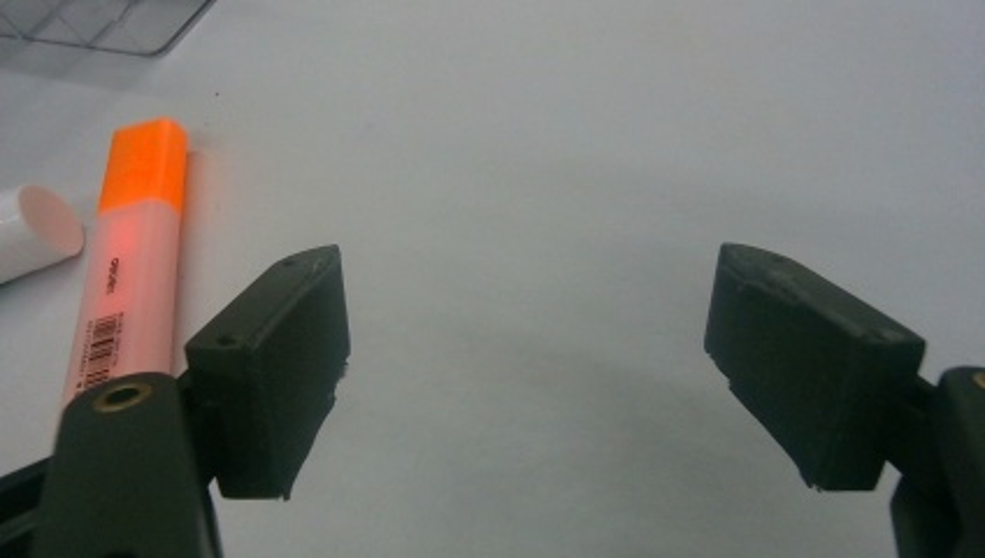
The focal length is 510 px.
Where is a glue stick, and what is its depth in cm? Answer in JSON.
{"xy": [36, 233], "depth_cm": 15.9}
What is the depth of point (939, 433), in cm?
6.0
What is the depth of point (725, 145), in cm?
16.4
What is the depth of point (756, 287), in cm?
8.4
